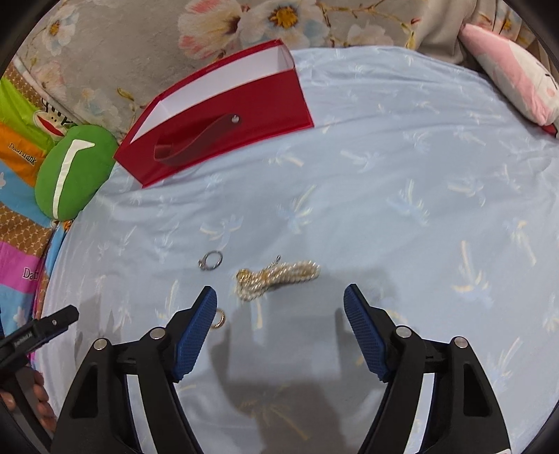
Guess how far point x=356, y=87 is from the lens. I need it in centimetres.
I'd estimate 31.9 cm.
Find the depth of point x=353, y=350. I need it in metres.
Around 0.123 m.
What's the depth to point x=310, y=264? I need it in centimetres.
I'd say 16.6 cm.
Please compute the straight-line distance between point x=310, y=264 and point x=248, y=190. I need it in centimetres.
Close to 11.6 cm.
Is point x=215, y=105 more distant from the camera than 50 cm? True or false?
false
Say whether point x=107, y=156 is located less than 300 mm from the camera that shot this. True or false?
false
